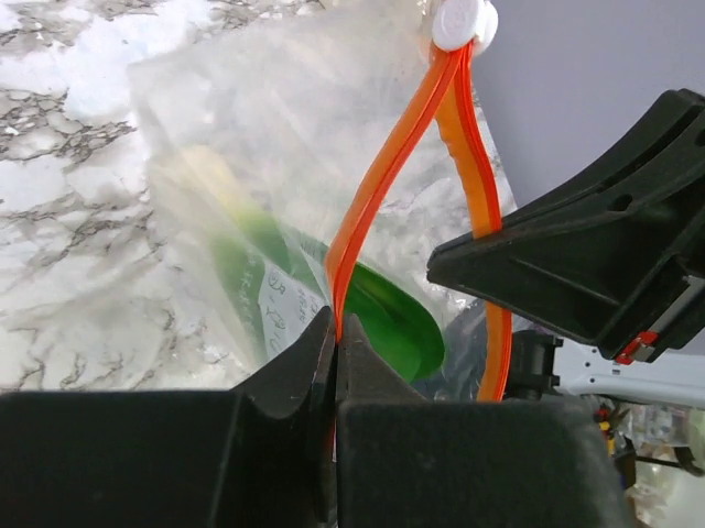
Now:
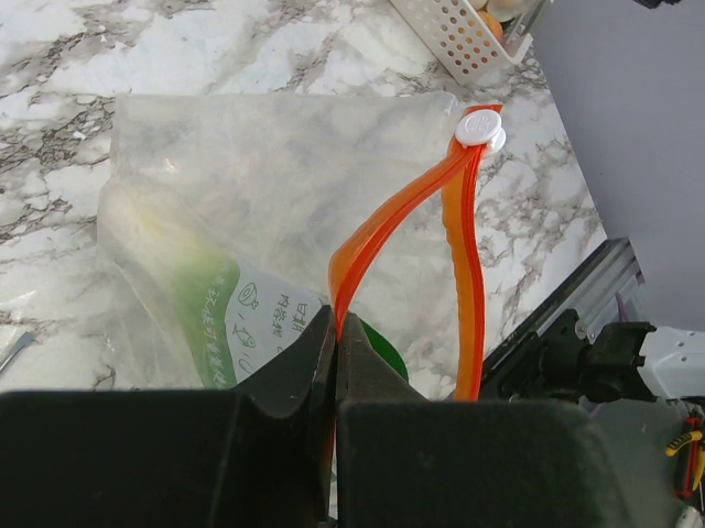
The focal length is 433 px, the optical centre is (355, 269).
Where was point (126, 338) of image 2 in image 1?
[57, 332]
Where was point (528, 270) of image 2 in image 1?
hidden
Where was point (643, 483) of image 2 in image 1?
hidden
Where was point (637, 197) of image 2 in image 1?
hidden
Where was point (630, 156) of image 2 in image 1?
[551, 172]
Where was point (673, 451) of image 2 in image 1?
hidden
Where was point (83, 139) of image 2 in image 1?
[15, 134]
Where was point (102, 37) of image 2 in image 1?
[38, 35]
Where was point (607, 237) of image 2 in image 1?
hidden
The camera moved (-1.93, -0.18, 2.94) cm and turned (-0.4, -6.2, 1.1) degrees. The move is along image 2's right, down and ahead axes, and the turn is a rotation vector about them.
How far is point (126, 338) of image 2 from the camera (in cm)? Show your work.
In image 1: (57, 332)
Lens distortion: small
Without the rotation = (57, 332) rotated by (0.4, 6.2, -1.1) degrees = (123, 330)
Disparity in y = 330 - 338 = -8 px, too small to triangulate
Depth ≈ 33.6 cm
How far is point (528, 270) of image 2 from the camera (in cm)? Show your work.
In image 1: hidden, so can't triangulate
Depth ≈ 60.9 cm
